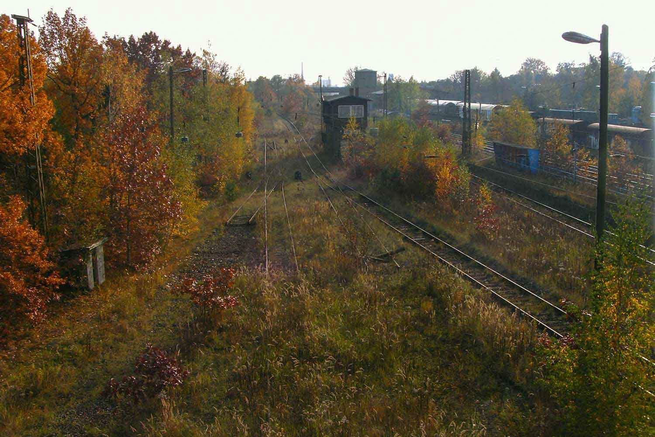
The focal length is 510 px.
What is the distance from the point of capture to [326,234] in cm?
2108

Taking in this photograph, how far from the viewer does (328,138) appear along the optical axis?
5206 cm

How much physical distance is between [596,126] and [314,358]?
4506cm

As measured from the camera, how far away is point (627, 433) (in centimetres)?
648

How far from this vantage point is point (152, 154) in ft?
57.3

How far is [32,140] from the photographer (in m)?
12.9

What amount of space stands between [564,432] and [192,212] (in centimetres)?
1617

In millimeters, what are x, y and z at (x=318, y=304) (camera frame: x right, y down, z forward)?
(-232, 2222, 13117)

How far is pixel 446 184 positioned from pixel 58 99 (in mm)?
19319

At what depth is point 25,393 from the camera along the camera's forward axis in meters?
9.39

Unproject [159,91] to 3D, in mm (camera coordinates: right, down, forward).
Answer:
(-13291, -10016, 40000)

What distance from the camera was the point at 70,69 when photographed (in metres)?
22.0

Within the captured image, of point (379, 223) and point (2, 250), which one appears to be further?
point (379, 223)

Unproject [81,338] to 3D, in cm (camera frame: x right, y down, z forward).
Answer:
(-569, 279, 1174)

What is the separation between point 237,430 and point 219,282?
599cm

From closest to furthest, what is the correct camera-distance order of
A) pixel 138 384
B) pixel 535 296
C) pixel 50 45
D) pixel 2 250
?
pixel 138 384 → pixel 2 250 → pixel 535 296 → pixel 50 45

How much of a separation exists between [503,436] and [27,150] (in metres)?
12.7

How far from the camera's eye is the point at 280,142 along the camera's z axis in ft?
211

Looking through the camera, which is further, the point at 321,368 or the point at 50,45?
the point at 50,45

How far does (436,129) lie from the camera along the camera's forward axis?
59188 millimetres

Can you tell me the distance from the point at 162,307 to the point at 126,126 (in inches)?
266

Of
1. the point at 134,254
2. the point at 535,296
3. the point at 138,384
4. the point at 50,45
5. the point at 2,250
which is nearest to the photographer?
the point at 138,384

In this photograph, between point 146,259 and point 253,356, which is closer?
point 253,356
